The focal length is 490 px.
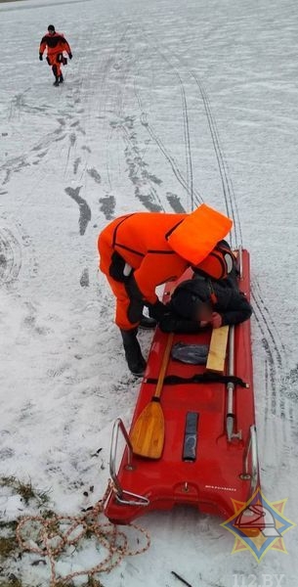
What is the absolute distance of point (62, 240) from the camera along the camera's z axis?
5.70 meters

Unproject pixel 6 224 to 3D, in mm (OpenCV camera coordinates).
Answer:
(-1757, -848, 6020)

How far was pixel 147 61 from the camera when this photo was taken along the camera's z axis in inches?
445

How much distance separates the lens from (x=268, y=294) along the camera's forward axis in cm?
471

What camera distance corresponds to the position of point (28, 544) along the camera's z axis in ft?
9.58

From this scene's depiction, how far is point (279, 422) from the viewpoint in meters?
3.55

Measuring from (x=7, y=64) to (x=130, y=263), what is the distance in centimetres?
1111

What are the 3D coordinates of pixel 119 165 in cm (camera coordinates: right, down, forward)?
(-43, -187, 716)

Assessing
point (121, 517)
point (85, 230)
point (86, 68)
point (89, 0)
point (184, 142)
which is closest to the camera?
point (121, 517)

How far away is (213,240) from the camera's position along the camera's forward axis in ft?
9.55

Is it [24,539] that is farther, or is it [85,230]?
[85,230]

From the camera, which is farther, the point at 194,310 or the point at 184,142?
the point at 184,142

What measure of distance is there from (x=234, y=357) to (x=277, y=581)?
148cm

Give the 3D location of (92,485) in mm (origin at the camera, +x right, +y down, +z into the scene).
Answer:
(-374, 1266, 3223)

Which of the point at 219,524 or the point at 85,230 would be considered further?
the point at 85,230

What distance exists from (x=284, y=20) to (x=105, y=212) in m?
9.95

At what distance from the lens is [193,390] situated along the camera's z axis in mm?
3453

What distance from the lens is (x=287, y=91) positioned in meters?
8.80

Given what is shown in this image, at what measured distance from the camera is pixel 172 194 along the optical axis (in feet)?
21.1

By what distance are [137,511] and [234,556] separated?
620 millimetres

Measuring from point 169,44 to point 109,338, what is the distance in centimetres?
1035

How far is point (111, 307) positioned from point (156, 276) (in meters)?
1.63

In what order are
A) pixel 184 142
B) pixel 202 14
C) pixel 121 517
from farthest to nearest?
pixel 202 14 → pixel 184 142 → pixel 121 517
